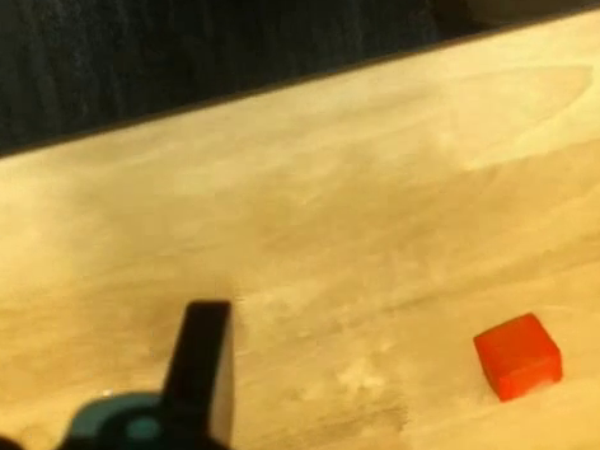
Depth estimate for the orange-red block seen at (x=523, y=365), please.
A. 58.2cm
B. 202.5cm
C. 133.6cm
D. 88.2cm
A
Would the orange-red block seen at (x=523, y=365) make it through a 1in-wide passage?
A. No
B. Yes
A
